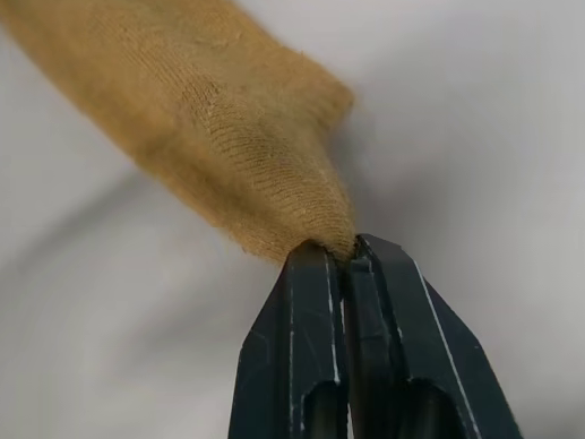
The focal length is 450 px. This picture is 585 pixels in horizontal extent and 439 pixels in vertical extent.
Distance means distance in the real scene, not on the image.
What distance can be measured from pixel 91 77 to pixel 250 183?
63 millimetres

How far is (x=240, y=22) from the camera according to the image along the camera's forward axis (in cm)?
13.6

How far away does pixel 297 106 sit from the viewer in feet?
0.377

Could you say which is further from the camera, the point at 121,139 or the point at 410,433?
the point at 121,139

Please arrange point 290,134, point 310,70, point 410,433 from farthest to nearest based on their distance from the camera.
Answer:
1. point 310,70
2. point 290,134
3. point 410,433

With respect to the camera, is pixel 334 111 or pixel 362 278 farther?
pixel 334 111

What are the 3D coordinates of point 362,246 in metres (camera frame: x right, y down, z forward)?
(0.013, 0.005, 0.082)

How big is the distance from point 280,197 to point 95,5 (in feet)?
0.285

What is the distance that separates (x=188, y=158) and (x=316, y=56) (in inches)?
2.31

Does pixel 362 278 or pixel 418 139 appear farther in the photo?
pixel 418 139

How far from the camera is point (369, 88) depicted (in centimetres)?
13.5

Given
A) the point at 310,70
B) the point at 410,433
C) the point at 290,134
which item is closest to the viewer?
the point at 410,433

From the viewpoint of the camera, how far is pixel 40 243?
12.5 cm

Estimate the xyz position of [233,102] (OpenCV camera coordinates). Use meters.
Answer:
(-0.014, -0.028, 0.104)

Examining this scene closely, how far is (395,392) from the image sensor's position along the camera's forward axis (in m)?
0.062

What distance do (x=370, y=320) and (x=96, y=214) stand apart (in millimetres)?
88

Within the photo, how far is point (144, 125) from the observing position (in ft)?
0.373

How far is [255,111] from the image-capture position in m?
0.103

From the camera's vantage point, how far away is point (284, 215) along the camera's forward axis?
0.093 metres

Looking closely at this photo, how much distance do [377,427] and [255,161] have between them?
0.188ft

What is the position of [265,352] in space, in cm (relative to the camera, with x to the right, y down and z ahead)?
(-0.4, 1.9, 6.3)

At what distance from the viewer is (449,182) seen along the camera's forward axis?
4.92 inches

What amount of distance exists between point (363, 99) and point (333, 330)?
88 mm
